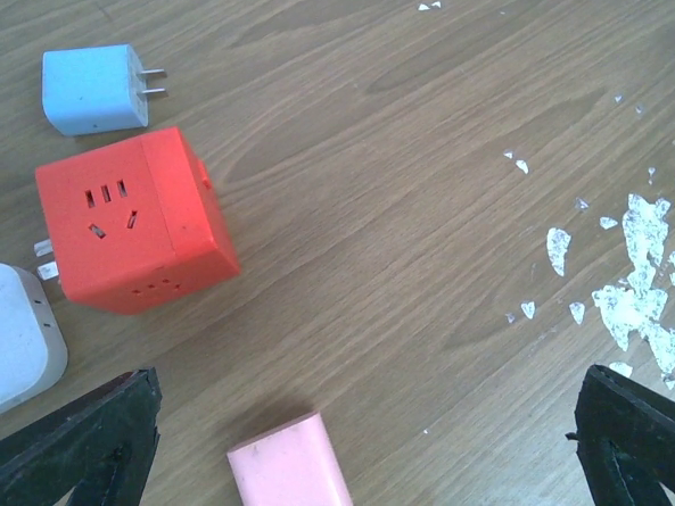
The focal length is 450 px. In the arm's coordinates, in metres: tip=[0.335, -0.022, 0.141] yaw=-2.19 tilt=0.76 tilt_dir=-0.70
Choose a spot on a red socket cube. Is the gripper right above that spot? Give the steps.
Red socket cube: pixel (131, 216)
Where the gripper would land: (345, 389)
Gap right in the picture ≈ -0.086 m
Gap up in the picture ≈ 0.066 m
Picture right, in the arm's axes = (cos(yaw), sin(yaw)) = (cos(-2.19), sin(-2.19)) = (-0.580, -0.814)
Picture up, in the arm's axes = (-sin(yaw), cos(yaw)) = (0.814, -0.580)
Move = gap right * picture right + gap up * picture up = -0.086 * (-0.580, -0.814) + 0.066 * (0.814, -0.580) = (0.104, 0.032) m
Target = tip + move = (0.335, -0.022) + (0.104, 0.032) = (0.439, 0.010) m
Distance to move = sqrt(0.104^2 + 0.032^2) = 0.109 m
Lined up (within 0.02 m)? 0.109 >= 0.02, so no
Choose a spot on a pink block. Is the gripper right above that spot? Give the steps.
Pink block: pixel (290, 465)
Where the gripper would land: (345, 389)
Gap right in the picture ≈ -0.024 m
Gap up in the picture ≈ -0.029 m
Picture right, in the arm's axes = (cos(yaw), sin(yaw)) = (cos(-2.19), sin(-2.19)) = (-0.580, -0.814)
Picture up, in the arm's axes = (-sin(yaw), cos(yaw)) = (0.814, -0.580)
Move = gap right * picture right + gap up * picture up = -0.024 * (-0.580, -0.814) + (-0.029) * (0.814, -0.580) = (-0.010, 0.036) m
Target = tip + move = (0.335, -0.022) + (-0.010, 0.036) = (0.325, 0.014) m
Distance to move = sqrt((-0.010)^2 + 0.036^2) = 0.037 m
Lined up (within 0.02 m)? 0.037 >= 0.02, so no
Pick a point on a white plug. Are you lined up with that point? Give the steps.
White plug: pixel (21, 341)
Where the gripper would land: (345, 389)
Gap right in the picture ≈ -0.146 m
Gap up in the picture ≈ 0.022 m
Picture right, in the arm's axes = (cos(yaw), sin(yaw)) = (cos(-2.19), sin(-2.19)) = (-0.580, -0.814)
Picture up, in the arm's axes = (-sin(yaw), cos(yaw)) = (0.814, -0.580)
Move = gap right * picture right + gap up * picture up = -0.146 * (-0.580, -0.814) + 0.022 * (0.814, -0.580) = (0.103, 0.106) m
Target = tip + move = (0.335, -0.022) + (0.103, 0.106) = (0.438, 0.084) m
Distance to move = sqrt(0.103^2 + 0.106^2) = 0.148 m
Lined up (within 0.02 m)? 0.148 >= 0.02, so no
